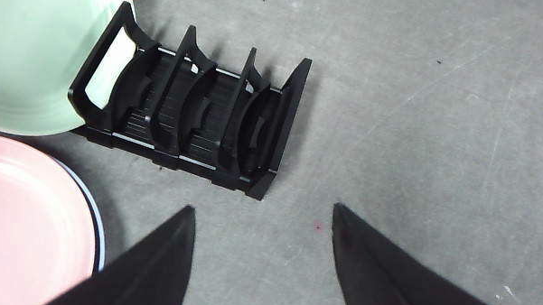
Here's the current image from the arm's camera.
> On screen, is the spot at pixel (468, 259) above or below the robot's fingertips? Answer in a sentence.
The spot at pixel (468, 259) appears below the robot's fingertips in the frame.
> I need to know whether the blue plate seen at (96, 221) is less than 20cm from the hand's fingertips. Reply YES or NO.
NO
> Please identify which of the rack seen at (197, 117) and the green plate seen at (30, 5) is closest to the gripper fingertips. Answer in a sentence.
That would be the rack.
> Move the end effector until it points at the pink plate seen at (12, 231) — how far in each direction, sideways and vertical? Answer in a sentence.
Correction is 20.4cm left and 13.2cm down.
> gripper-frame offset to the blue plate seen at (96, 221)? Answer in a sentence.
The gripper should go 13.6cm left, 12.5cm down and 17.6cm forward.
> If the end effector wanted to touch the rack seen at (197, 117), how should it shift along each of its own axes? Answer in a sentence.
In the tool frame, the offset from the fingertips to the rack seen at (197, 117) is 6.4cm left, 6.9cm down and 26.6cm forward.
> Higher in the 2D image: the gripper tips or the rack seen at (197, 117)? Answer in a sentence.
In the 2D image, the rack seen at (197, 117) appears higher than the gripper tips.
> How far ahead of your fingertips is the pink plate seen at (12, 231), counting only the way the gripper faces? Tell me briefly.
Looks like 17.3cm.
